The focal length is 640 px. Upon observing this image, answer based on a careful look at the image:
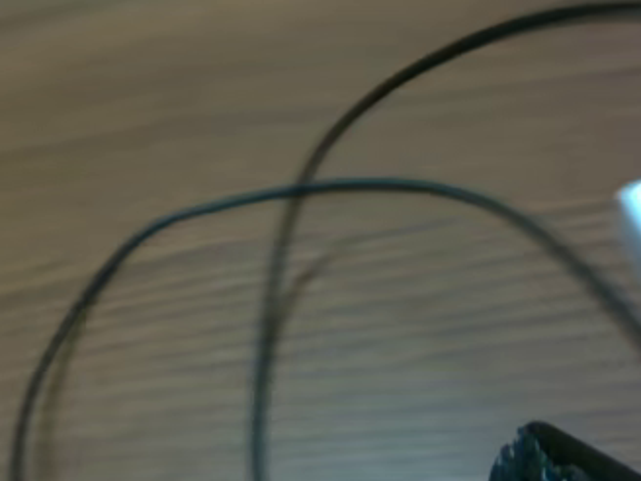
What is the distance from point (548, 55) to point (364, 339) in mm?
201

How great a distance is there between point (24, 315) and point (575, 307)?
25.2cm

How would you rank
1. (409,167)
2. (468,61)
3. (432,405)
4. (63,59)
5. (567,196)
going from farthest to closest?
1. (63,59)
2. (468,61)
3. (409,167)
4. (567,196)
5. (432,405)

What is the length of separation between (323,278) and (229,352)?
0.182 ft

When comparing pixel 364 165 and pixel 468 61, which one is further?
pixel 468 61

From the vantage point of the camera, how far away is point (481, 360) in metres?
0.268

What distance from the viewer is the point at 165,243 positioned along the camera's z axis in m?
0.321

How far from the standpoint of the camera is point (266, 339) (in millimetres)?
282

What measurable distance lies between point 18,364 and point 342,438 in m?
0.156

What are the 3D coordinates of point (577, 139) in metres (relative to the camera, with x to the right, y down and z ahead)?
(0.122, -0.049, 0.333)

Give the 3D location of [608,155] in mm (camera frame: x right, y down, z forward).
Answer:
(133, -40, 325)

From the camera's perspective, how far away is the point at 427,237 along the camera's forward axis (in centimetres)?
30.7

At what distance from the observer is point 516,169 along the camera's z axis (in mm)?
326

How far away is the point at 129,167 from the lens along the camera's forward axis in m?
0.359

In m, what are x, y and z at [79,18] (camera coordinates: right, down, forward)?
(-0.189, -0.175, 0.471)

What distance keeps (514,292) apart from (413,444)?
8.0 centimetres

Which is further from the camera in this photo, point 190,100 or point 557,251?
point 190,100

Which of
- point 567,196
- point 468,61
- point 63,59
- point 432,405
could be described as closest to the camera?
point 432,405

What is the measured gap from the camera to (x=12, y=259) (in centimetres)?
32.7

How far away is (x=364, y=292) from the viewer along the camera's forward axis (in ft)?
0.959

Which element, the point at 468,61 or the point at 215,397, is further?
the point at 468,61

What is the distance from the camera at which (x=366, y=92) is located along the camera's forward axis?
1.220ft

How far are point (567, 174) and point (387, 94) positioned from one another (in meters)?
0.104
